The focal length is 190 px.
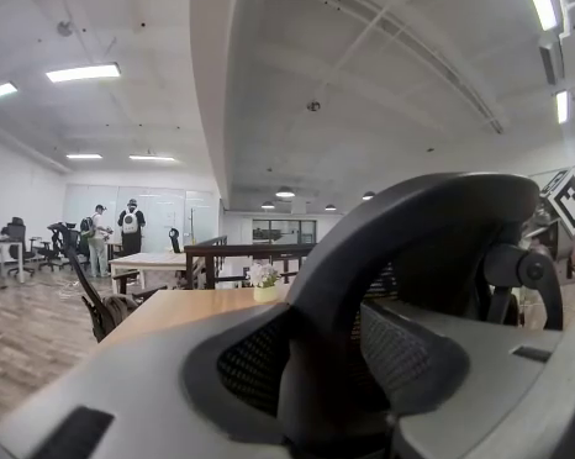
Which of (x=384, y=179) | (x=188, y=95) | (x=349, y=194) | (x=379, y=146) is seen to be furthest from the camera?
(x=349, y=194)

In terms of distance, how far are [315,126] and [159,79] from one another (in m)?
3.075

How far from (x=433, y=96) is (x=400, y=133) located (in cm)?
128.8

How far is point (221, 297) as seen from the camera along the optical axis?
985 mm

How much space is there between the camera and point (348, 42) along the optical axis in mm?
1565

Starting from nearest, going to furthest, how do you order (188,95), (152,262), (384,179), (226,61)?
(226,61), (152,262), (188,95), (384,179)

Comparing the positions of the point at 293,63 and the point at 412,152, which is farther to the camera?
the point at 412,152

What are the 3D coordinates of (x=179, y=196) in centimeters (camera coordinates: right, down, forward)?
(-296.5, -84.1, 476.0)

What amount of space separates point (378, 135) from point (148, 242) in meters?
6.343

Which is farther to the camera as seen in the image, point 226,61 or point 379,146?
point 379,146

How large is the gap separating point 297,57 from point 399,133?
2909mm

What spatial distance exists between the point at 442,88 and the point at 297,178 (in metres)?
5.100

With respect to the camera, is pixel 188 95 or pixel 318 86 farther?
pixel 188 95

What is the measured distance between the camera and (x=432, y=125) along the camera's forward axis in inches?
114.39

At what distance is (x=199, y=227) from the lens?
494.1 cm

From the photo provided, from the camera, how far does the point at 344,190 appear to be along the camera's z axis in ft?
21.735

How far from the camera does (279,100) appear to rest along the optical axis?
279.9cm

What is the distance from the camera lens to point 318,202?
6984mm

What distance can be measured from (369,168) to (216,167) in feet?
15.526

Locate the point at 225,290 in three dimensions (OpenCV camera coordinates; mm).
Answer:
(-382, 373, 1107)

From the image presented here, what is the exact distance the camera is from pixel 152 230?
14.770 feet

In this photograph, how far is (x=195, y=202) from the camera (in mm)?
4918

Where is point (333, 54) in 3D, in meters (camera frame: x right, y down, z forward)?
(0.543, -2.306, 1.796)
